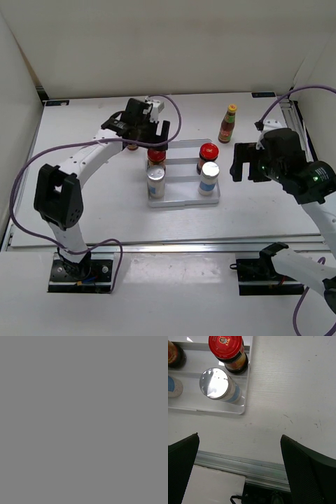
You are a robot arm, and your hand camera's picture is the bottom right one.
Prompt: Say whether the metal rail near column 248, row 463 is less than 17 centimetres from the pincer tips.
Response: No.

